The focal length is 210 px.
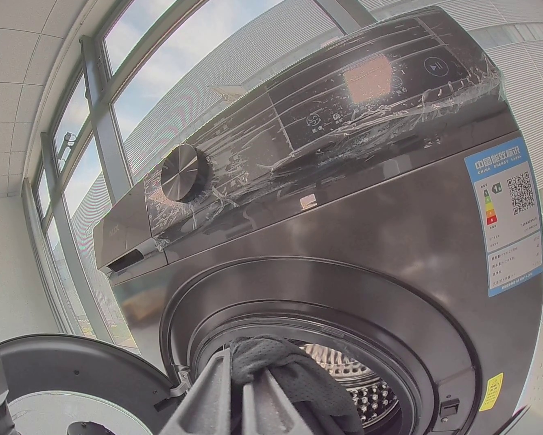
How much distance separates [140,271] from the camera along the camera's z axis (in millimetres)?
268

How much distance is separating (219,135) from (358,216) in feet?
0.475

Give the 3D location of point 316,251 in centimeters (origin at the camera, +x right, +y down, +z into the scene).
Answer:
(3.8, 2.9, 17.9)

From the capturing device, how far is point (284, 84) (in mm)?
169

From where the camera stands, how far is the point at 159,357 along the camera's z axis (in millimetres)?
293

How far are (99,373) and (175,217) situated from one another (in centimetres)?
27.1

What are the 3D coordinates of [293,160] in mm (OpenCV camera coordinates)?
(17, -44, 165)

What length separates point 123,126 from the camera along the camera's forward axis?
127.6 cm

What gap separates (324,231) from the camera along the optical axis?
173 mm

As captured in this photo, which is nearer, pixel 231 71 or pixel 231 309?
pixel 231 309

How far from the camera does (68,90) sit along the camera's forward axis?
151.3 centimetres

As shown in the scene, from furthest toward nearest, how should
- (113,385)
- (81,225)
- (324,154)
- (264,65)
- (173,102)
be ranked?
(81,225) > (173,102) > (264,65) > (113,385) > (324,154)

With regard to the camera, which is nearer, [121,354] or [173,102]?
[121,354]

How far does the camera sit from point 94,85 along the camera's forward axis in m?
1.207

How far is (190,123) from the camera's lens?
104.3cm

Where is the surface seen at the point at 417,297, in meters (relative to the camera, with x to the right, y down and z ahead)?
(0.124, 0.062, 0.154)

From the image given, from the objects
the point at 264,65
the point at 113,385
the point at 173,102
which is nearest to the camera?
the point at 113,385

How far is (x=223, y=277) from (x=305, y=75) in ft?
0.687

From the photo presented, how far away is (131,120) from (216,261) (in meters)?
1.567

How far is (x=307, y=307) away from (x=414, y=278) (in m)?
0.099

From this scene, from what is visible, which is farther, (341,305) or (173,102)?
(173,102)

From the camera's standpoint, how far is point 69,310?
7.346ft

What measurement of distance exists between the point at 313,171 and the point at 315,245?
0.060 meters
